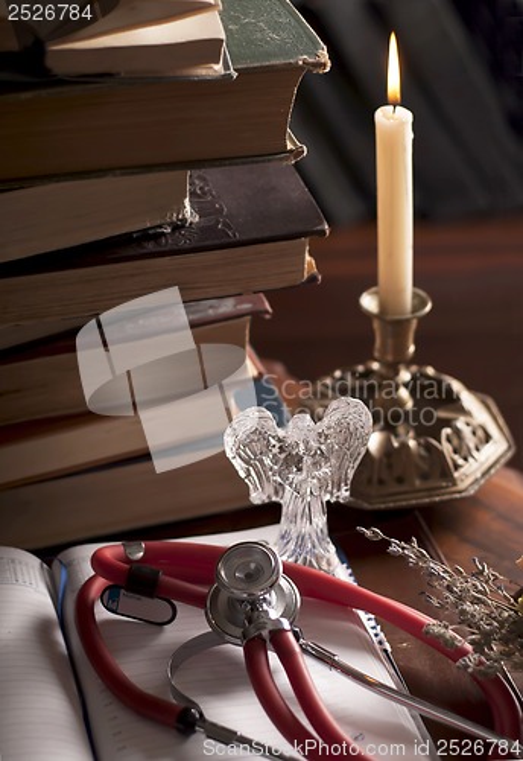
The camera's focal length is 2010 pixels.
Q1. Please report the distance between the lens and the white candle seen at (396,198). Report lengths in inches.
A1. Roughly 44.7in.

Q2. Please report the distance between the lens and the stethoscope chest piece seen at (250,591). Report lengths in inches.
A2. Roughly 40.4in.

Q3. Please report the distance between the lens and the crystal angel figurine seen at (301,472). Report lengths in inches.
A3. Roughly 42.3in.

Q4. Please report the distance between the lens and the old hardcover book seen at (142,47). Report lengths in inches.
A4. Roughly 39.9in.

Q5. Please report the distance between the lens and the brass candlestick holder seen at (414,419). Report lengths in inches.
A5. Roughly 47.2in.

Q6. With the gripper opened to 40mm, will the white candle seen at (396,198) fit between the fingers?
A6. Yes.

